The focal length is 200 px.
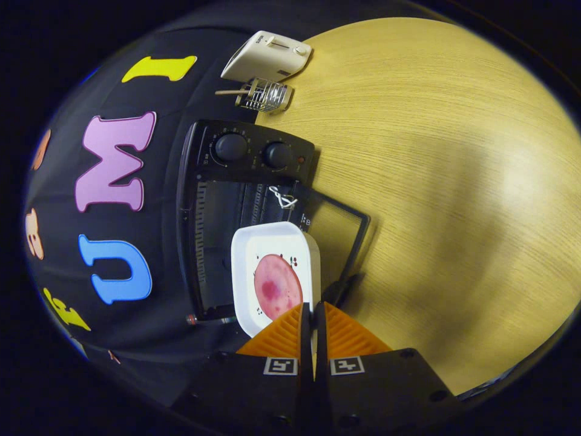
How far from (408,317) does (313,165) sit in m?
0.28

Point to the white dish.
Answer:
(274, 275)

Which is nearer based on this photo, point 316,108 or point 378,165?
point 378,165

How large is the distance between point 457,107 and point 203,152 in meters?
0.30

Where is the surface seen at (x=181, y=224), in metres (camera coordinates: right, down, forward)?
(-0.135, 0.008, 0.213)

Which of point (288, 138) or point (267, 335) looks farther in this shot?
point (288, 138)

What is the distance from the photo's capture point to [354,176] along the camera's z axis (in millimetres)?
241

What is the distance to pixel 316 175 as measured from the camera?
0.961 feet

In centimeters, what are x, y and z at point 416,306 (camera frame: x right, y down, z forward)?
(13.6, 11.3, 16.0)

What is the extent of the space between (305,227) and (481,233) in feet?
0.79

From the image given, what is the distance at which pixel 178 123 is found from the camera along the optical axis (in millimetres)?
485

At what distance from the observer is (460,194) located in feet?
0.44

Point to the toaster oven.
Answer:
(238,212)

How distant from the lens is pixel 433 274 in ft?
0.50

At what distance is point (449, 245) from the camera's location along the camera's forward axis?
14.2 cm

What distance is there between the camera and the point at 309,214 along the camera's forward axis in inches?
11.50

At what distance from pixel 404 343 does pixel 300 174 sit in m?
0.30

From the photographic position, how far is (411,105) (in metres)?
0.17

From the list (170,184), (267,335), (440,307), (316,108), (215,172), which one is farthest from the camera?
(170,184)
